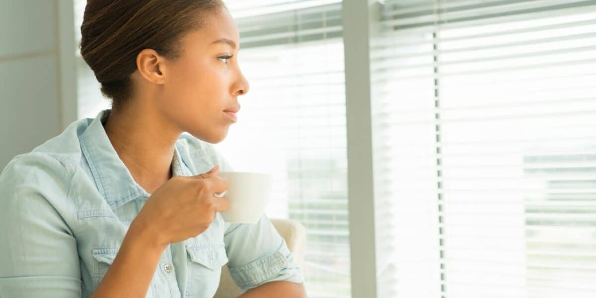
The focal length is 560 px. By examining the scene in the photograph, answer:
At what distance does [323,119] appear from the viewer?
2.07 meters

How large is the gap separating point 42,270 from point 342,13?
51.8 inches

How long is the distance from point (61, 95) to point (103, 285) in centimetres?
194

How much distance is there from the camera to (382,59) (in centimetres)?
197

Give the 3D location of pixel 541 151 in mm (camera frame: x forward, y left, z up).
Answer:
(1749, -757, -7)

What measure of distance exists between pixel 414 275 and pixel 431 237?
0.49 feet

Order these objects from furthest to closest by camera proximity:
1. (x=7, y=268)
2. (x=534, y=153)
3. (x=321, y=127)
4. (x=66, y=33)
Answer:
(x=66, y=33) > (x=321, y=127) > (x=534, y=153) > (x=7, y=268)

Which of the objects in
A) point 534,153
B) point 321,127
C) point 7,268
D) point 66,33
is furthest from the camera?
point 66,33

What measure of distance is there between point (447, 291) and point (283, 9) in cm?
120

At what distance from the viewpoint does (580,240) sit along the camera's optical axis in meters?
1.71

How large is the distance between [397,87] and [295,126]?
41 cm

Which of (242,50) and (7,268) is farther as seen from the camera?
(242,50)

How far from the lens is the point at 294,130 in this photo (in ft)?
7.01

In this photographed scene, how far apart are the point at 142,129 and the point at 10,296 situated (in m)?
0.40

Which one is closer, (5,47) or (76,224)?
(76,224)

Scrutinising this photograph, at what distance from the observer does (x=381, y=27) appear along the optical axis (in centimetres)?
196

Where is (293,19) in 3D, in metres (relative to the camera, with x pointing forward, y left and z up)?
(2.14, 0.02, 0.50)

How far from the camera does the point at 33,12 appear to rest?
2631 mm

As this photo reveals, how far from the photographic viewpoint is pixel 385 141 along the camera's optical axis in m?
1.96

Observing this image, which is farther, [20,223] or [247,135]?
[247,135]

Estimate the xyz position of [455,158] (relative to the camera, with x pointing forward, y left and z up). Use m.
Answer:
(1.89, -0.53, -0.03)

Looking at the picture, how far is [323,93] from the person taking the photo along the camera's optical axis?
2.08m

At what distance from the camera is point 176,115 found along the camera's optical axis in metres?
1.14
